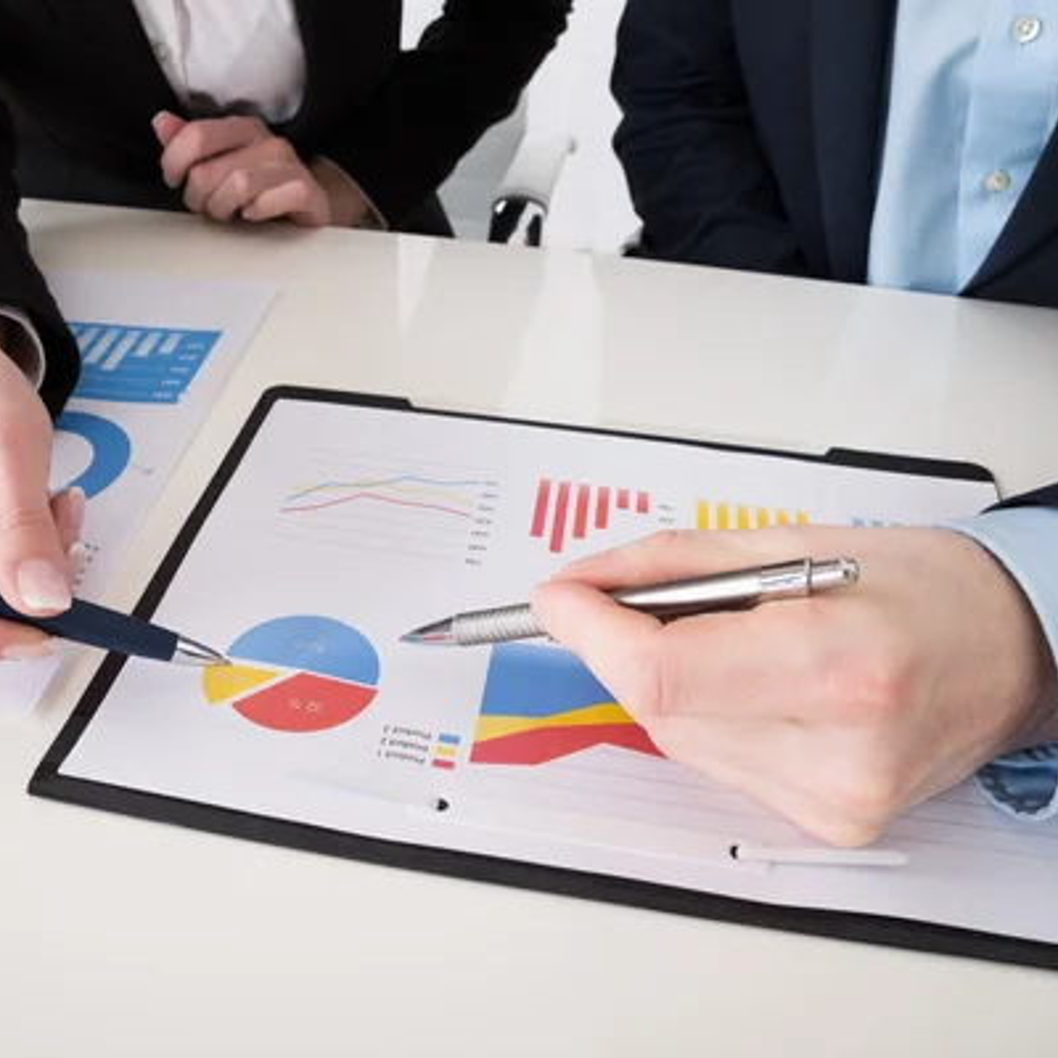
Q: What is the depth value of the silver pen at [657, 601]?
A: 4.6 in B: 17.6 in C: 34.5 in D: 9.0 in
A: B
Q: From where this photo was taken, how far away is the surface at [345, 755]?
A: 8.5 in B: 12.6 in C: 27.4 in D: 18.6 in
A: D
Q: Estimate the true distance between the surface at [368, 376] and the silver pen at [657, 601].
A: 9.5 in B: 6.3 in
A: A
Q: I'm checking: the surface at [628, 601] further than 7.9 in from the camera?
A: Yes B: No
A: A
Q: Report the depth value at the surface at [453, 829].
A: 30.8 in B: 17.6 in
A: B
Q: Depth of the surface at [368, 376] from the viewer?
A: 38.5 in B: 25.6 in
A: B
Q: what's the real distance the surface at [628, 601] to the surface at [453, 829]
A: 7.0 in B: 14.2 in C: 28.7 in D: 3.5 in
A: D
